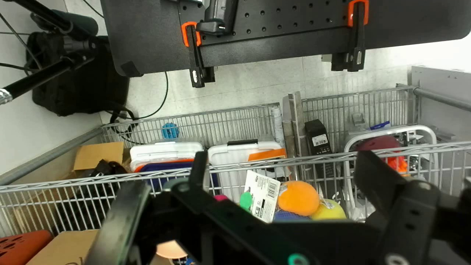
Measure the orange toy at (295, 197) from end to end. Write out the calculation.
Actual size ≈ 7.9 cm
Edge pixels: (279, 193), (319, 203)
Apparent size = √((319 - 279)² + (203 - 193)²) = 41 px
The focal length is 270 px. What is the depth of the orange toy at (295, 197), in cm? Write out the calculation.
Distance from the camera = focal length × actual size / apparent size = 270 × 7.9 / 41 = 52.0 cm
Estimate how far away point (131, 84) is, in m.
1.30
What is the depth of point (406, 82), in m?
1.19
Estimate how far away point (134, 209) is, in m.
0.10
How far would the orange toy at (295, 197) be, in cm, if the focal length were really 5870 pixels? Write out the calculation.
Distance from the camera = focal length × actual size / apparent size = 5870 × 7.9 / 41 = 1131.0 cm
